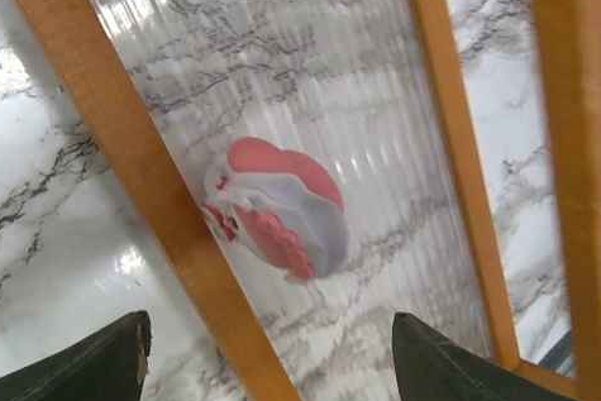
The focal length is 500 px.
Prompt: How much approach distance remains between the fingertips and the pink toy at pixel [275, 201]?
A: 4.6 cm B: 6.5 cm C: 9.3 cm D: 3.2 cm
Response: D: 3.2 cm

Prompt: Are you pointing at the pink toy at pixel [275, 201] closely enough that the miss is under 1 cm?
A: Yes B: No
Response: B: No

